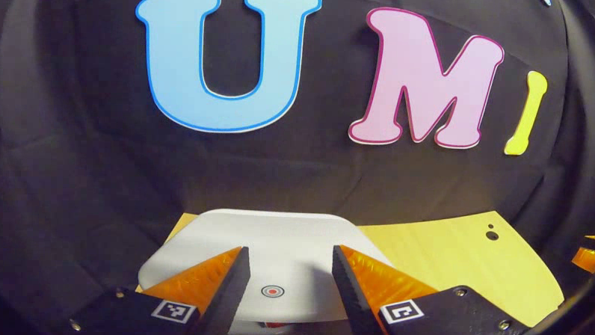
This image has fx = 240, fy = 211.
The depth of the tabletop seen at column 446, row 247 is 23 inches.
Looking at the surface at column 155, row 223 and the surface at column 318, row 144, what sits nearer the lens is the surface at column 318, row 144.
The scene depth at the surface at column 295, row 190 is 22 inches.
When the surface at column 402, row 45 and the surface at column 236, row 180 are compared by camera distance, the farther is the surface at column 236, row 180.
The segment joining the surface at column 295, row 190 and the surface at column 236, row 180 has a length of 6 inches.
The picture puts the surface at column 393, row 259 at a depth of 23 inches.
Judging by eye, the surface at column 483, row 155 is 20 inches from the camera.
